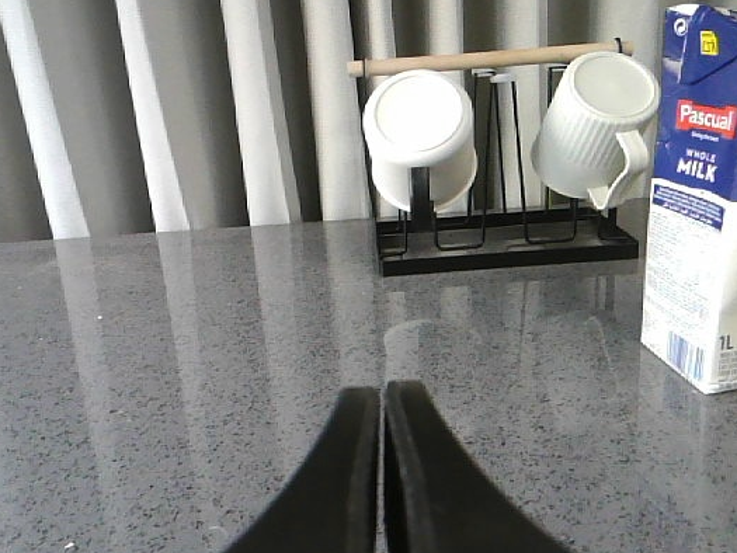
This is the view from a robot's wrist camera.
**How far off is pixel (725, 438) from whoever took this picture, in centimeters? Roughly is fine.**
33cm

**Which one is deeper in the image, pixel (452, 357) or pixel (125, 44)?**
Pixel (125, 44)

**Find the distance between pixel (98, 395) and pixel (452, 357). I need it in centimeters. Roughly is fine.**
22cm

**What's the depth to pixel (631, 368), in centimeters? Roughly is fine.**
41cm

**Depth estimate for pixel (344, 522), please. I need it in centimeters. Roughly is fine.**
7cm

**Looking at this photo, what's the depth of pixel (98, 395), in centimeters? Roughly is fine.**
43cm

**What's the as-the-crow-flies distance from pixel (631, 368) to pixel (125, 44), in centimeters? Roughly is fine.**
59cm

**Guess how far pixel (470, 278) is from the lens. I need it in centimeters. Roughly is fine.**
57cm

